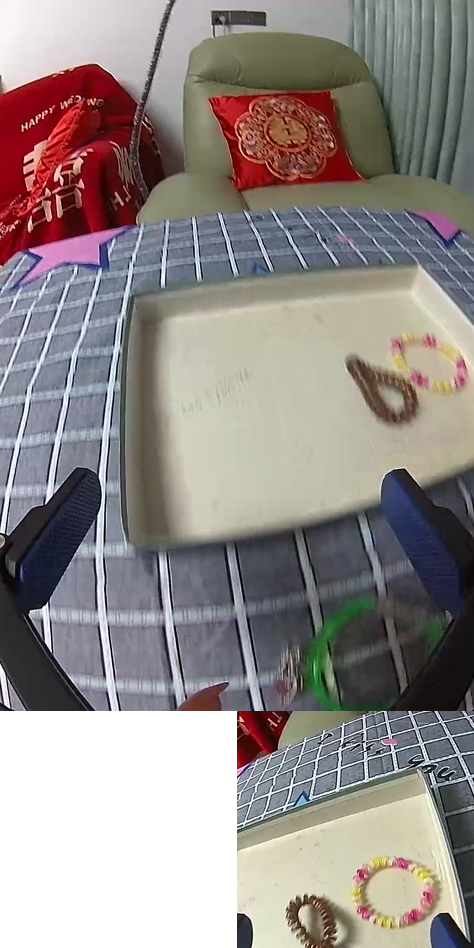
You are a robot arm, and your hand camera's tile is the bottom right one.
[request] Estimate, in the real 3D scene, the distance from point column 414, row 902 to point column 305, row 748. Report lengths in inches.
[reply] 14
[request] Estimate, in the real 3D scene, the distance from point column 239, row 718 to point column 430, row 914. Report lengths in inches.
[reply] 34
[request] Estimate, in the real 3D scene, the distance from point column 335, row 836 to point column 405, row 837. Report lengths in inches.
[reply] 3
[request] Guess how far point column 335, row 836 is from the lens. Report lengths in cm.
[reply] 29
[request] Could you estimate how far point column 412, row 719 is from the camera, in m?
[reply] 0.38
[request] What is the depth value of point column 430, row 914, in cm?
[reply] 20
